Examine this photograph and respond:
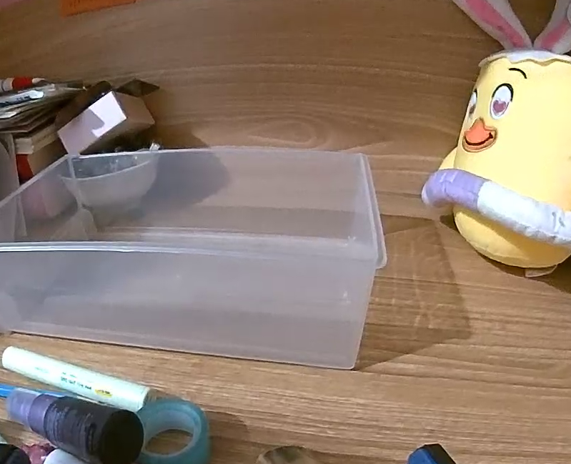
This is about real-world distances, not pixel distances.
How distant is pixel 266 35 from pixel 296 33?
29 mm

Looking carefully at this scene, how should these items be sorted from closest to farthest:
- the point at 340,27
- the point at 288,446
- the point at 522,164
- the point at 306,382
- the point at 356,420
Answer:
the point at 288,446
the point at 356,420
the point at 306,382
the point at 522,164
the point at 340,27

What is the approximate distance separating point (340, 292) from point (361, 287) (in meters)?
0.011

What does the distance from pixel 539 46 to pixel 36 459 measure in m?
0.450

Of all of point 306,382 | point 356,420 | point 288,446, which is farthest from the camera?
point 306,382

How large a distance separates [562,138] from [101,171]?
366 mm

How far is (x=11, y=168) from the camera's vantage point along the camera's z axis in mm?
367

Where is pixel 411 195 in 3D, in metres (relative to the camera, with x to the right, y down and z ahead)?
(0.133, -0.042, 0.454)

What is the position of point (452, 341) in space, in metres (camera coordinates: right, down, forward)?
(0.107, 0.064, 0.260)

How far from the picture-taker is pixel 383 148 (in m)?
0.439

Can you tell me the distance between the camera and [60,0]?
397 mm

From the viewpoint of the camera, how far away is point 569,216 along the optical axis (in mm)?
250

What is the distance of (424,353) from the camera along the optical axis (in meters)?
0.250

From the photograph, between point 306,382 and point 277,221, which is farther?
point 277,221

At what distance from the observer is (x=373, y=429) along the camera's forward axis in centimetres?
20.2

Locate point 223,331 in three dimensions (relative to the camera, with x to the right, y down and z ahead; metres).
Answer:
(-0.034, 0.054, 0.234)

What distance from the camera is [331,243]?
36.9 cm

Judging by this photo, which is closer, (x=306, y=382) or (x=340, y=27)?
(x=306, y=382)

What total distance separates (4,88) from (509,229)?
52.9cm

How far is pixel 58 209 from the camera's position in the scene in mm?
345

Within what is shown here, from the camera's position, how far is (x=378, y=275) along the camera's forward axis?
12.75 inches

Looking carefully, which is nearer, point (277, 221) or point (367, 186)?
point (367, 186)

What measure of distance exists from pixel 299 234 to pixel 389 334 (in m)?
0.133
